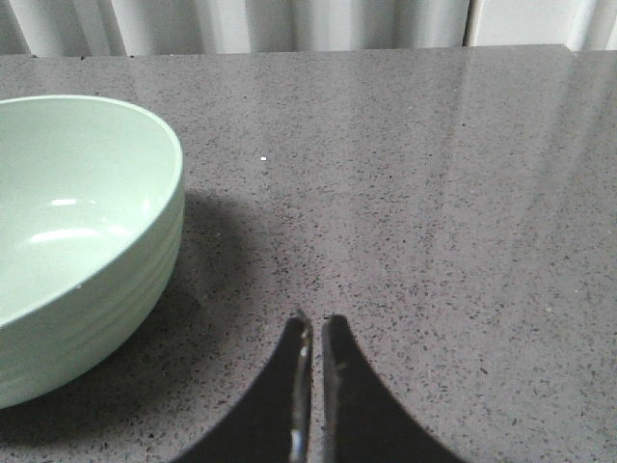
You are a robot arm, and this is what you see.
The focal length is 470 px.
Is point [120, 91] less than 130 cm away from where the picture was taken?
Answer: yes
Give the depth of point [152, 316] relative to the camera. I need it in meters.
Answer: 0.285 m
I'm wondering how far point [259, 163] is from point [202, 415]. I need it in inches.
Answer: 9.0 in
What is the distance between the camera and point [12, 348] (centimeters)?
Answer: 17.2 cm
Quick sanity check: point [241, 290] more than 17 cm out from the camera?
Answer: yes
